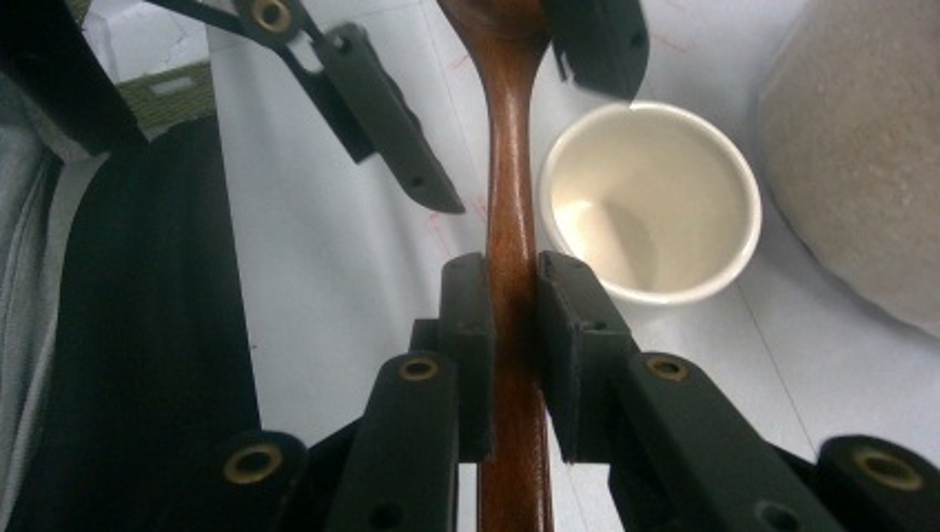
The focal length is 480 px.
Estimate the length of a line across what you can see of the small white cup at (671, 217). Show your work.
Physical size ≈ 6.1 cm
Opposite edges: (568, 130), (737, 274)
Apparent size = √((737 − 568)² + (274 − 130)²) = 222 px
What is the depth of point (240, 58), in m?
0.23
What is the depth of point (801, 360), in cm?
19.0
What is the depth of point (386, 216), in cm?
20.8
